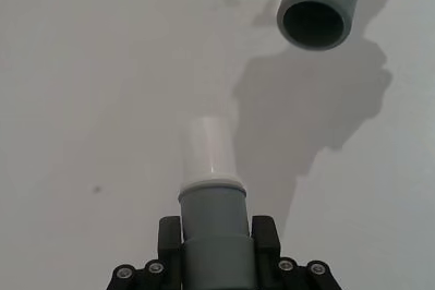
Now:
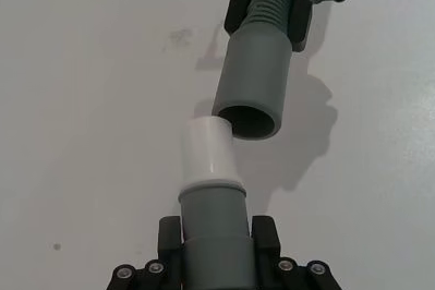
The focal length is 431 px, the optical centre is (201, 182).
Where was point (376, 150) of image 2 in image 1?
[428, 118]
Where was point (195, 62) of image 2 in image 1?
[247, 21]
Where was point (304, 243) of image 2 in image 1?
[345, 206]
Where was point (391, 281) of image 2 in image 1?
[433, 250]
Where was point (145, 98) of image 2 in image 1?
[194, 55]
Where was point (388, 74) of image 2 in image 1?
out of view
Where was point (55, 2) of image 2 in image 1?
out of view
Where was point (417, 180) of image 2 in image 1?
out of view
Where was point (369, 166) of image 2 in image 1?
[418, 133]
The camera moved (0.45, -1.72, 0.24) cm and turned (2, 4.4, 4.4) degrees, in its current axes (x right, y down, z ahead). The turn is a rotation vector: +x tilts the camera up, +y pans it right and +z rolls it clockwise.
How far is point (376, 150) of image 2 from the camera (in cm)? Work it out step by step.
Match in image 1: (428, 118)
Lens distortion: small
With the camera's turn undone = (428, 118) rotated by (-2, -4.4, -4.4) degrees = (382, 120)
Disparity in y = 120 - 150 = -30 px
Pixels from centre = 120 - 182 = -62 px
Depth = (focal length * move down - pixels from centre * move ahead) / disparity = (431 * (-1.72) - (-62) * 0.24) / (-30) = (-741.32 - (-14.88)) / (-30) = -726.44 / (-30) = 24.2 cm
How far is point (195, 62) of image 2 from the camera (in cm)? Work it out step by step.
Match in image 1: (247, 21)
Lens distortion: small
With the camera's turn undone = (247, 21) rotated by (-2, -4.4, -4.4) degrees = (202, 37)
Disparity in y = 37 - 62 = -25 px
Pixels from centre = 37 - 182 = -145 px
Depth = (focal length * move down - pixels from centre * move ahead) / disparity = (431 * (-1.72) - (-145) * 0.24) / (-25) = (-741.32 - (-34.8)) / (-25) = -706.52 / (-25) = 28.3 cm
